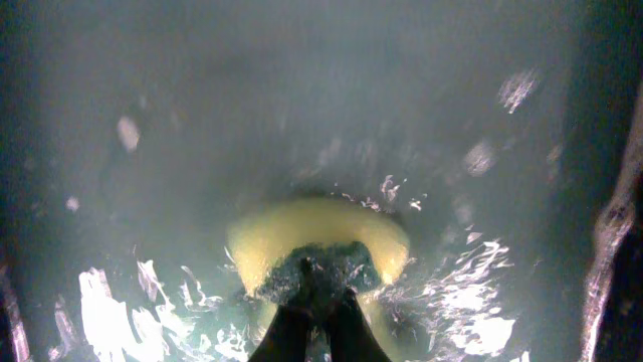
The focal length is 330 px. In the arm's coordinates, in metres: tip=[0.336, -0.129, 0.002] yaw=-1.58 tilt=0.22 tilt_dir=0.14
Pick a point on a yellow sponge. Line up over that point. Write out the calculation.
Yellow sponge: at (316, 236)
Going straight down, the gripper lands at: (320, 288)
Error right in the picture ≈ -0.001 m
Error up in the picture ≈ 0.020 m
Picture right, in the arm's axes = (cos(yaw), sin(yaw)) = (cos(-1.58), sin(-1.58)) = (-0.009, -1.000)
Picture up, in the arm's axes = (-sin(yaw), cos(yaw)) = (1.000, -0.009)
Move = error right × picture right + error up × picture up = -0.001 × (-0.009, -1.000) + 0.020 × (1.000, -0.009) = (0.020, 0.001) m
Target = tip + move = (0.336, -0.129) + (0.020, 0.001) = (0.356, -0.128) m
Distance to move = √(0.020² + 0.001²) = 0.02002 m
Lined up to begin with (within 0.02 m)? 0.02002 ≥ 0.02, so no
